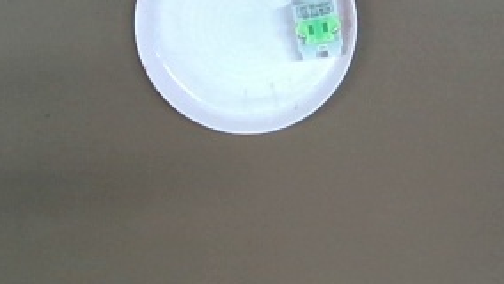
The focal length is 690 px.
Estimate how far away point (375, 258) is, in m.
0.63
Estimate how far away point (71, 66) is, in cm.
59.6
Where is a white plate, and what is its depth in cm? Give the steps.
Pixel: (215, 39)
Endpoints: (135, 23), (355, 23)
Apparent size = 355 - 135 = 220 px
Physical size ≈ 18.4 cm
Distance = focal length · physical size / apparent size = 690 · 18.4 / 220 = 57.7 cm
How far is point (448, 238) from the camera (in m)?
0.63
